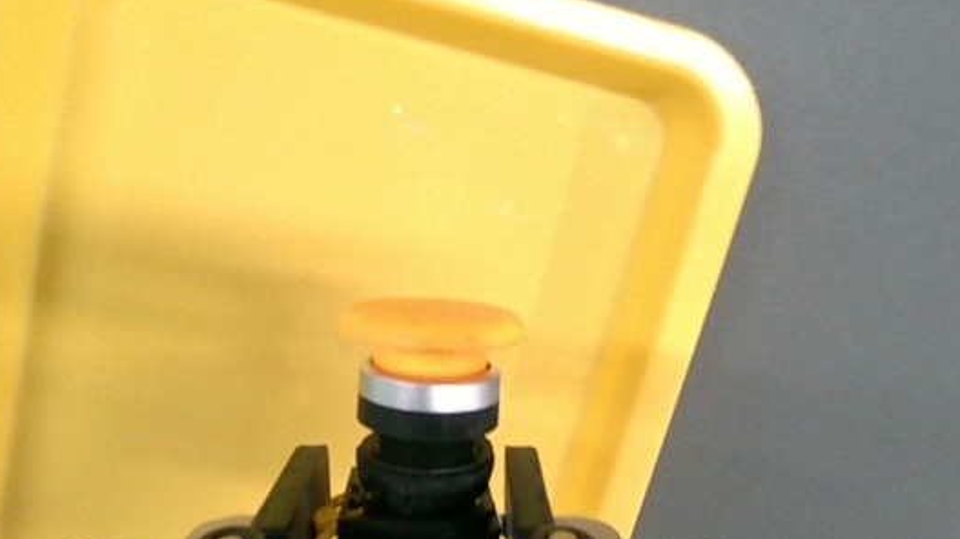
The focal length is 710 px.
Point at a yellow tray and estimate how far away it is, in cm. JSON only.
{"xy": [224, 121], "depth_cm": 25.3}
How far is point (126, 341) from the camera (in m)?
0.267
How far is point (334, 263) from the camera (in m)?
0.264
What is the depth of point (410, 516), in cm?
13.3
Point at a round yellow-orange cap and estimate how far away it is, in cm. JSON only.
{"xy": [427, 339], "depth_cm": 13.6}
